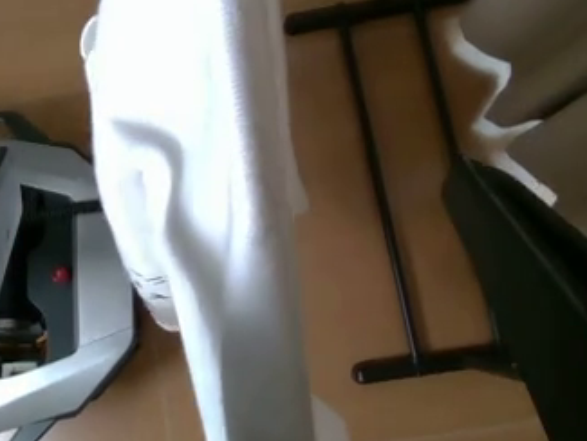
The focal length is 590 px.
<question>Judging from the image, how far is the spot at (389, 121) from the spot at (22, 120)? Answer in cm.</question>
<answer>73.5 cm</answer>
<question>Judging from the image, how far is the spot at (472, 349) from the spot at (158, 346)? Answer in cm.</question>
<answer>59.3 cm</answer>
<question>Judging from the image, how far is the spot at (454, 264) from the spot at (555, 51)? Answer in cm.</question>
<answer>43.3 cm</answer>
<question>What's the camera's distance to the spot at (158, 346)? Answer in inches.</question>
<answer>43.7 in</answer>
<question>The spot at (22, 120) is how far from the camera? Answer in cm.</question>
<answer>88.7 cm</answer>
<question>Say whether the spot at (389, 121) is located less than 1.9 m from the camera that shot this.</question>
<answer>Yes</answer>
